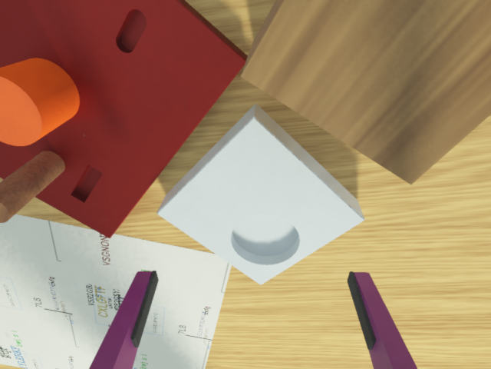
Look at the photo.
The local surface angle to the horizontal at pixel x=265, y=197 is 0°.
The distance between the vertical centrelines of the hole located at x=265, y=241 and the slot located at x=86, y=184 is 10 centimeters.
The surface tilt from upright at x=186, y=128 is 90°.
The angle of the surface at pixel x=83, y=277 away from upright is 90°.
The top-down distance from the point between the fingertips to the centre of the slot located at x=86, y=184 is 9 centimeters.
